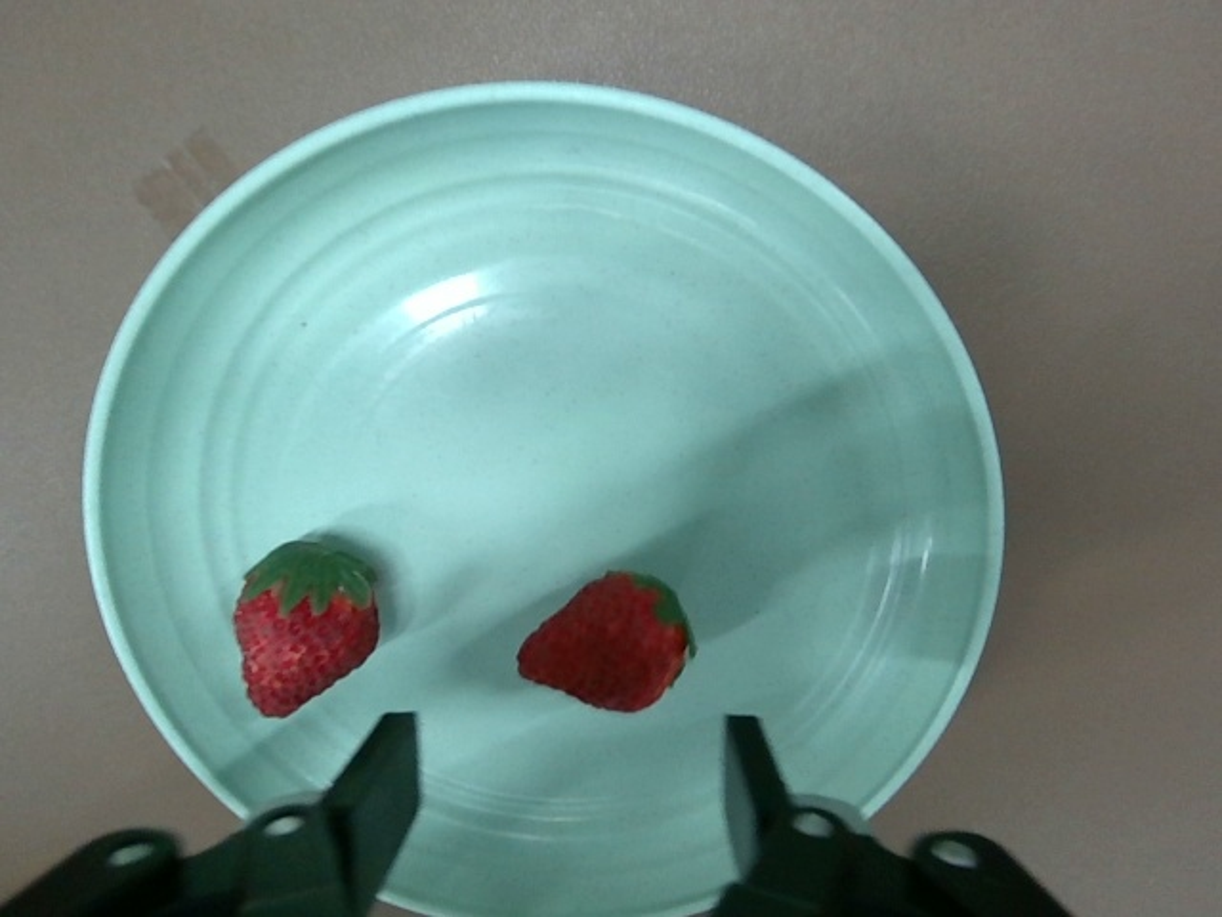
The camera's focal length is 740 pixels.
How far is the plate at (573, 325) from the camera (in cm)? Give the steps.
Actual size: about 19.3 cm
Opposite edges: (84, 500), (1001, 500)
Apparent size = 1001 - 84 = 917 px
Depth = focal length * actual size / apparent size = 740 * 19.3 / 917 = 15.6 cm
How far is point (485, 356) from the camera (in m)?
0.168
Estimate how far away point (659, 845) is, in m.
0.193
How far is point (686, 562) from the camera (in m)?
0.182
